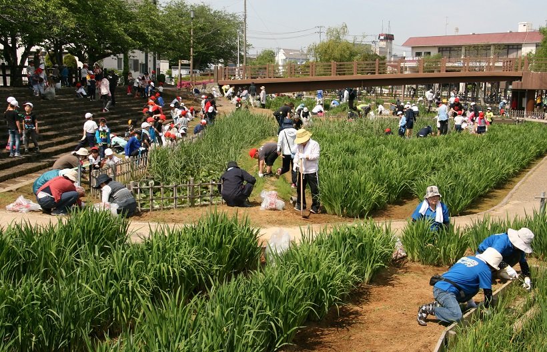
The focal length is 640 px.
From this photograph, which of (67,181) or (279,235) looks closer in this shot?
(279,235)

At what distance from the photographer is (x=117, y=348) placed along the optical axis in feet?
13.4

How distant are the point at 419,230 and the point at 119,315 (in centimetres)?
369

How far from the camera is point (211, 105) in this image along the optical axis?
21797mm

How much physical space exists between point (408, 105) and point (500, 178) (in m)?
9.15

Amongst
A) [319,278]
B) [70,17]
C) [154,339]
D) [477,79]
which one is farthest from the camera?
[477,79]

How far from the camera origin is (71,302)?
4.84 m

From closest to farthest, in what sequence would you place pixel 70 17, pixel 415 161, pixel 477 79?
1. pixel 415 161
2. pixel 70 17
3. pixel 477 79

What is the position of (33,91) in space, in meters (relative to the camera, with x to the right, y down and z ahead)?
(-7.92, -2.80, 21.09)

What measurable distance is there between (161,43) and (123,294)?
91.2 ft

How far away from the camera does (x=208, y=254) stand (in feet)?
20.7

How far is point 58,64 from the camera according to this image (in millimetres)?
26141

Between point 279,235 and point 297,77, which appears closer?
point 279,235

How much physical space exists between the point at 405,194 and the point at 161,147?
530 centimetres

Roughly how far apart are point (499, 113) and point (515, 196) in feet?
81.8

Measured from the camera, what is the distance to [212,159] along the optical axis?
14.3m

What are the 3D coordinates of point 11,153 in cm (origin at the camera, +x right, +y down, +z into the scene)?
(-605, -51, 1472)

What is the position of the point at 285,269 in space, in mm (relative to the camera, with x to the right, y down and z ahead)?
(108, 814, 5566)

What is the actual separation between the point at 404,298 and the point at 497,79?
3231 centimetres

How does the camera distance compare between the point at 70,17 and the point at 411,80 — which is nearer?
the point at 70,17

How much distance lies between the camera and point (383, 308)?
6328 millimetres

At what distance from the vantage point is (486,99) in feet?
157

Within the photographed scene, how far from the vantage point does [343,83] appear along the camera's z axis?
36875 mm
